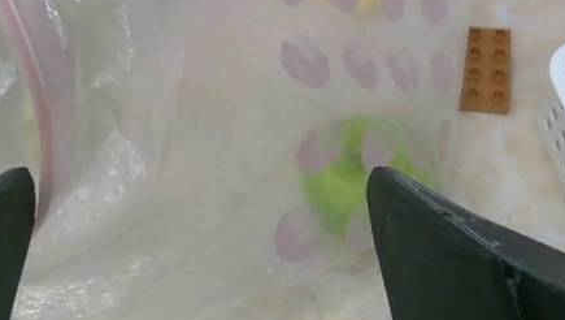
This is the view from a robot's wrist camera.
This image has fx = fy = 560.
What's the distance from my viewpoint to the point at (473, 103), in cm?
39.9 cm.

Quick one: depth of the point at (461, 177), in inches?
15.4 in.

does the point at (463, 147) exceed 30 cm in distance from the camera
Yes.

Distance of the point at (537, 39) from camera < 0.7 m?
Yes.

